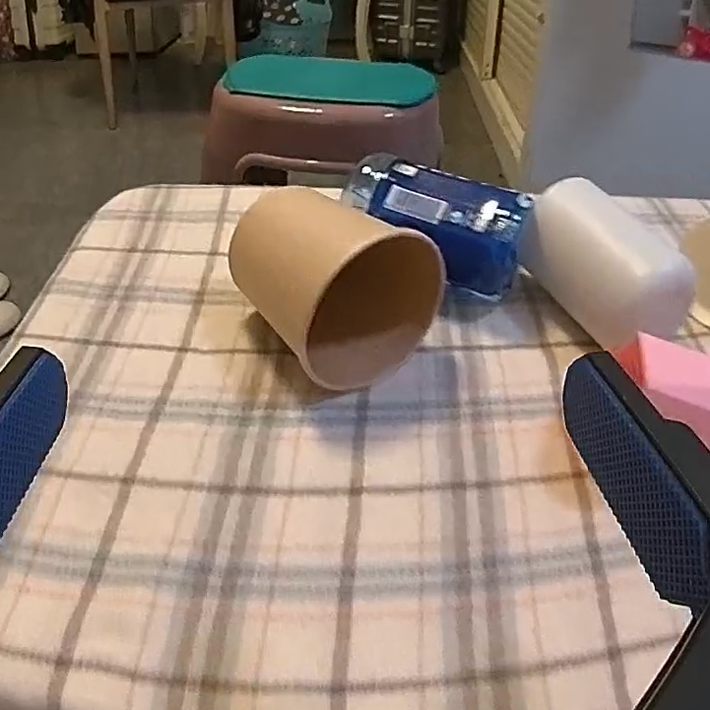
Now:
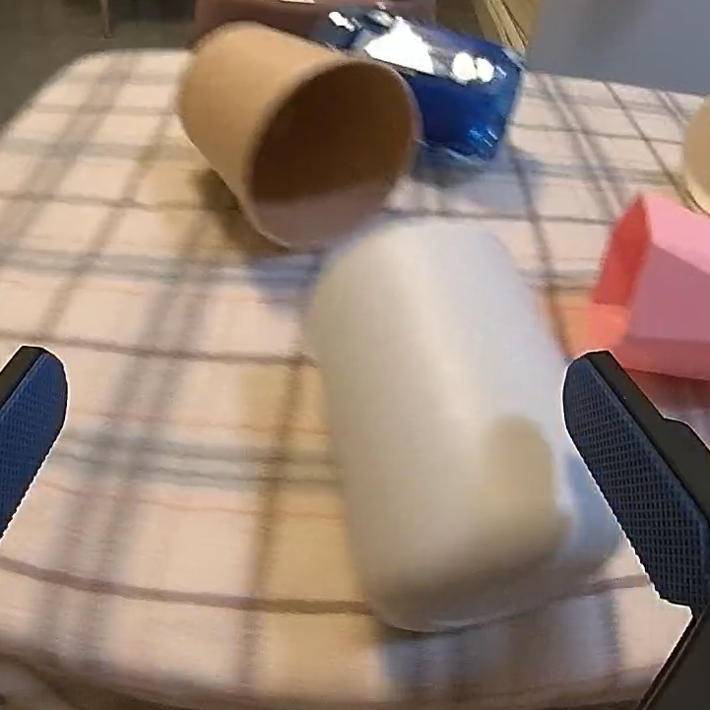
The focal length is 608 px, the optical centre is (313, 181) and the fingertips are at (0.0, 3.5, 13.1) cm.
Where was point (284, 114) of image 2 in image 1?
[335, 283]
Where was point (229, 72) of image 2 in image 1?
[278, 235]
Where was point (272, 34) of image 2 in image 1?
[311, 195]
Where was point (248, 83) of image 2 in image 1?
[299, 250]
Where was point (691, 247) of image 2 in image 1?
[681, 382]
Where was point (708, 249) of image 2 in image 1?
[696, 381]
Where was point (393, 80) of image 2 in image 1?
[427, 246]
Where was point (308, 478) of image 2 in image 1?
[373, 586]
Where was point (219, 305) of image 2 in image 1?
[282, 444]
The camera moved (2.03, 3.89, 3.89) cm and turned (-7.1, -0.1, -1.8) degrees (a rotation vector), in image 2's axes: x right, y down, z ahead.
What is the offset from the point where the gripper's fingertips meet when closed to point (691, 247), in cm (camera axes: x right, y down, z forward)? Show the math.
Match in image 1: (681, 382)
Lens distortion: too large to triangulate
Estimated depth ≈ 18.1 cm
Right of the camera ≈ 13.2 cm
Down from the camera ≈ 2.3 cm
From the fingertips = (right, down, depth) - fingertips = (13.2, 2.3, 18.1) - (0.0, 3.5, 13.1) = (13.2, -1.2, 5.0) cm
Would closing now pinch that exact spot? no
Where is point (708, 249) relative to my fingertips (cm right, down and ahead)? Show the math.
Match in image 1: (696, 381)
Lens distortion: too large to triangulate
Estimated depth ≈ 18.1 cm
Right of the camera ≈ 14.0 cm
Down from the camera ≈ 2.4 cm
From the fingertips = (right, down, depth) - fingertips = (14.0, 2.4, 18.1) - (0.0, 3.5, 13.1) = (14.0, -1.1, 5.0) cm
Would closing now pinch that exact spot? no
